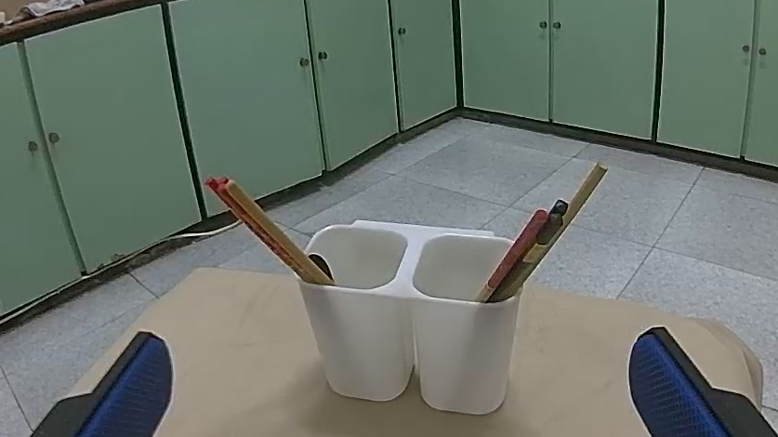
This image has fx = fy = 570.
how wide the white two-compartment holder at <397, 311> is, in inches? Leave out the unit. 5.4
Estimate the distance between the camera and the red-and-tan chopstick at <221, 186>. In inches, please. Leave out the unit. 12.1
